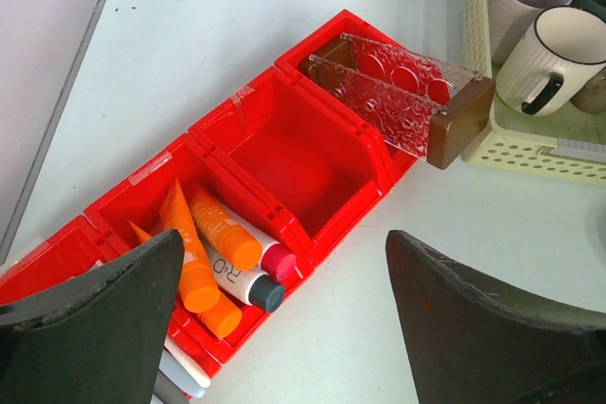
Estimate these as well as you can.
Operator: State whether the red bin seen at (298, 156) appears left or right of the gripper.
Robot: right
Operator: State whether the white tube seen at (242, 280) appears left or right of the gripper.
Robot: left
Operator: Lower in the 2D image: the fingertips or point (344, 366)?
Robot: point (344, 366)
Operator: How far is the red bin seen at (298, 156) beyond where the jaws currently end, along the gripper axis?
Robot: 24.0 cm
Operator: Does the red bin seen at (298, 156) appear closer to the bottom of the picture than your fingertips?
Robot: no
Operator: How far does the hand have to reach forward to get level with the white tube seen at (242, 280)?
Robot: 6.7 cm
